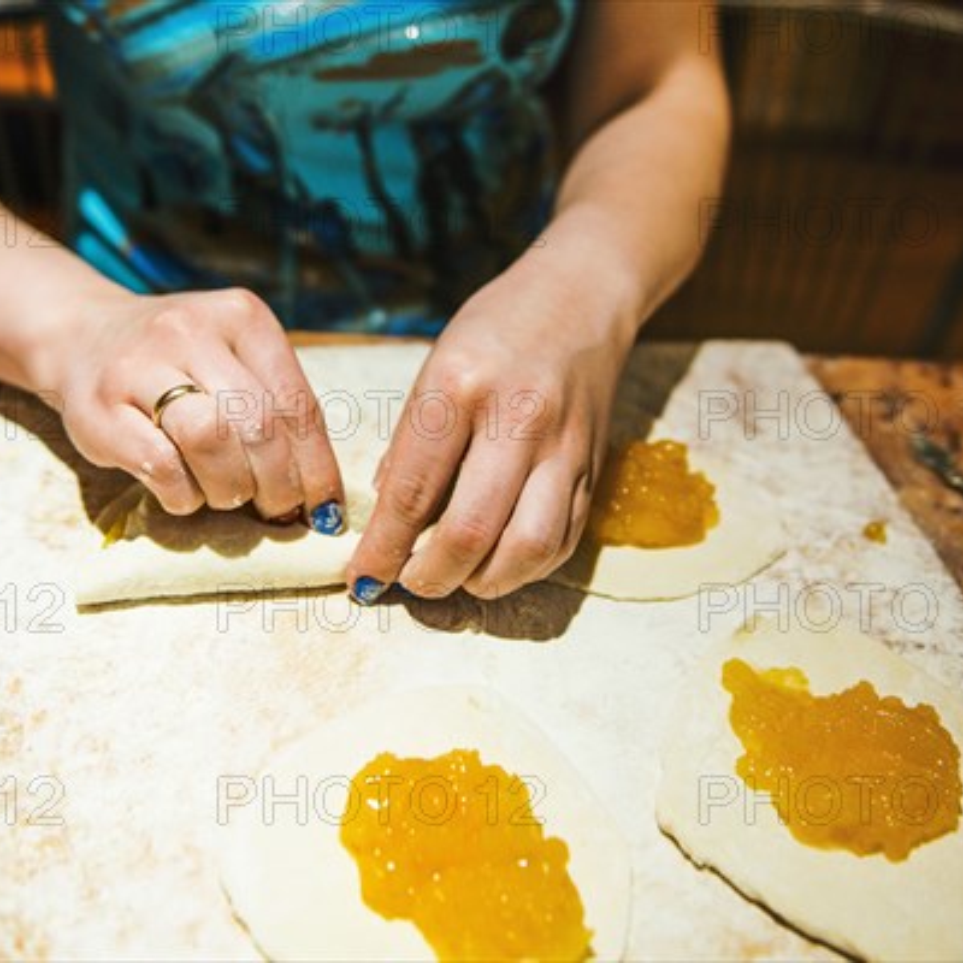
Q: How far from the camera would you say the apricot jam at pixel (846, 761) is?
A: About 12.6 inches.
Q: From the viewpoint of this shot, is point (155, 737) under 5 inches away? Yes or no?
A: No.
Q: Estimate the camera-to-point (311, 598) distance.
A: About 13.9 inches.
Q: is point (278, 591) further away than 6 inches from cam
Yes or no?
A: Yes.
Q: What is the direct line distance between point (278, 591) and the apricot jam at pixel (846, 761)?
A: About 6.7 inches.
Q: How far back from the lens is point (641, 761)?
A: About 12.7 inches.
